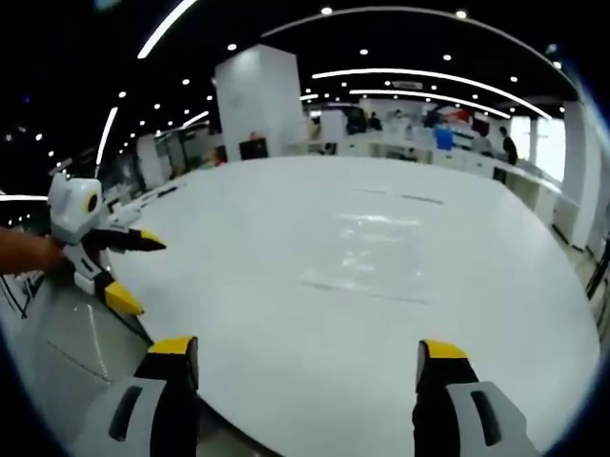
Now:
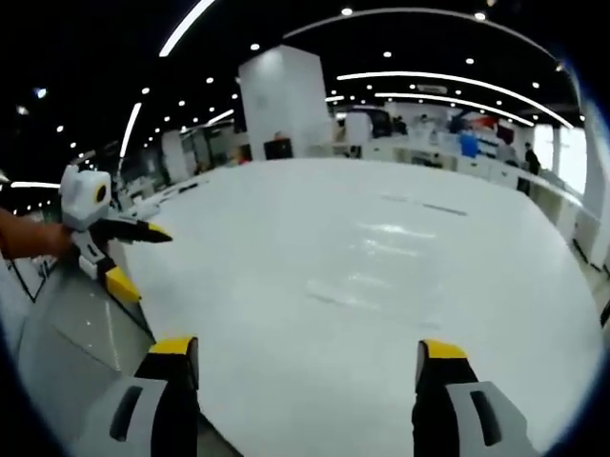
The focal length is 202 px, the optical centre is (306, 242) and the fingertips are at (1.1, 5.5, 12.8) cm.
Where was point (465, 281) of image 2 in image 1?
[447, 264]
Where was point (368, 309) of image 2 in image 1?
[358, 294]
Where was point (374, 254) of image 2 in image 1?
[358, 243]
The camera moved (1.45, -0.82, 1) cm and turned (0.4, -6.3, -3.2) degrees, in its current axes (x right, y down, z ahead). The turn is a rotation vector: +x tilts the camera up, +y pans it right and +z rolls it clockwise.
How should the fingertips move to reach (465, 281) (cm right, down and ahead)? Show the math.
Match in image 1: (447, 264)
Lens distortion: too large to triangulate
Depth ~ 22.0 cm
Right of the camera ~ 22.9 cm
Down from the camera ~ 5.5 cm
From the fingertips = (right, down, depth) - fingertips = (22.9, 5.5, 22.0) - (1.1, 5.5, 12.8) = (21.8, 0.0, 9.2) cm
Would closing now pinch that exact spot? no
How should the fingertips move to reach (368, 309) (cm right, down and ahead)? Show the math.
Match in image 1: (358, 294)
Lens distortion: too large to triangulate
Depth ~ 21.8 cm
Right of the camera ~ 7.2 cm
Down from the camera ~ 7.7 cm
From the fingertips = (right, down, depth) - fingertips = (7.2, 7.7, 21.8) - (1.1, 5.5, 12.8) = (6.1, 2.2, 9.0) cm
Would closing now pinch that exact spot? no
